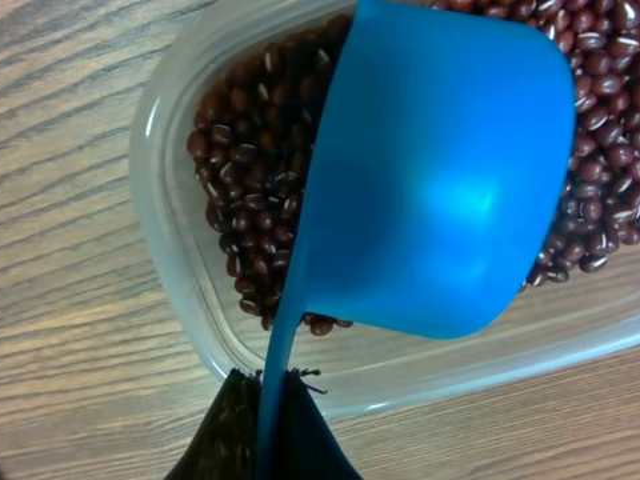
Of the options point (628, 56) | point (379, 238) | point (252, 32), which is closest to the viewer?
point (379, 238)

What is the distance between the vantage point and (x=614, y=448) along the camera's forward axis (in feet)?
0.898

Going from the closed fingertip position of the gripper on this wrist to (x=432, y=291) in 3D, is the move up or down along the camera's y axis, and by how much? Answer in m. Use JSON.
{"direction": "up", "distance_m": 0.022}

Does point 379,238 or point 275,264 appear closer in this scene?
point 379,238

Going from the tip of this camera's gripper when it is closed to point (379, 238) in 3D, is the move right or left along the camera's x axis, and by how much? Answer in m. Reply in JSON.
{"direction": "right", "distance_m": 0.023}

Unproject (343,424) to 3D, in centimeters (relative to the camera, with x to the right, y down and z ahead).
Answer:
(1.2, 10.0, 23.6)

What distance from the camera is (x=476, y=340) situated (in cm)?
22.3

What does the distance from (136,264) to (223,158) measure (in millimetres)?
87

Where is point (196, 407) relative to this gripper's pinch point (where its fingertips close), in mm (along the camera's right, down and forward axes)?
(-53, 51, 122)

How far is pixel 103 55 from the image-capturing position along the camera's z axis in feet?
0.477

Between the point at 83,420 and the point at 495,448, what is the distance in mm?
229

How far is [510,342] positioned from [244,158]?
0.174m

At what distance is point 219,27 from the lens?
0.487ft

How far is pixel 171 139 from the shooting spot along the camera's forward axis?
16.0cm

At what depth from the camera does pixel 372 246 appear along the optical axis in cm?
10.0

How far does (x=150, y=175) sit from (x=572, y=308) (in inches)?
8.18

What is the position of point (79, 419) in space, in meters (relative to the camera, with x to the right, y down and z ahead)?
(-0.123, 0.092, 0.209)

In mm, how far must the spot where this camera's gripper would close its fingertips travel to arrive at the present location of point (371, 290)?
33

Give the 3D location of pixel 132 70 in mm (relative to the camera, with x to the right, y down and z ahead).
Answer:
(-68, -61, 149)

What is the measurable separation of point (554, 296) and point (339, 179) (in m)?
0.167

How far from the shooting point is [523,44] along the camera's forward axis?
0.343ft

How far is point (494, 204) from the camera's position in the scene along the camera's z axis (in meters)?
0.101

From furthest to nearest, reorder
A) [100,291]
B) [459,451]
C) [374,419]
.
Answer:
[459,451] > [374,419] > [100,291]

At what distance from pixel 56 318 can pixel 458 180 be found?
17.8 centimetres

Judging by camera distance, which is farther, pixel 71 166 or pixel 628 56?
pixel 71 166

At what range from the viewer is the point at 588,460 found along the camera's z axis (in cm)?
27.5

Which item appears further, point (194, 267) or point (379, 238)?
point (194, 267)
